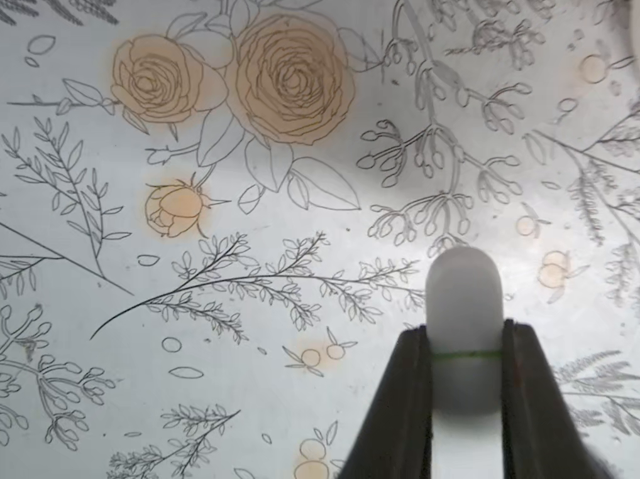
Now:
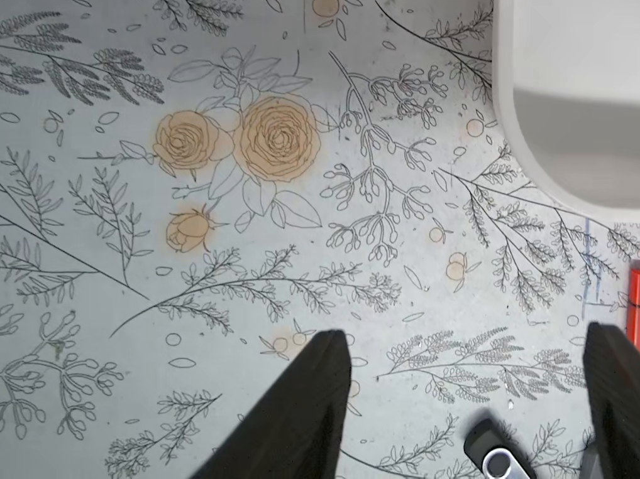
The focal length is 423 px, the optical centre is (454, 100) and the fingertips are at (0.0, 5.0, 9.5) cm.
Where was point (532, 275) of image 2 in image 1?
out of view
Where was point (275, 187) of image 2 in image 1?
[292, 152]
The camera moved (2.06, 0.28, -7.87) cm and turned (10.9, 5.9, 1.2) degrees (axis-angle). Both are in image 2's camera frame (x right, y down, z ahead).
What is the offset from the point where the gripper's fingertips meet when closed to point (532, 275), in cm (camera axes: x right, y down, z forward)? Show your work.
In image 1: out of view, so can't triangulate
Depth by eye: about 22.5 cm
Right of the camera: about 4.1 cm
Down from the camera: about 8.7 cm
From the fingertips = (right, down, depth) - fingertips = (4.1, 8.7, 22.5) - (0.0, 5.0, 9.5) = (4.1, 3.7, 13.0) cm
Between the fingers? no
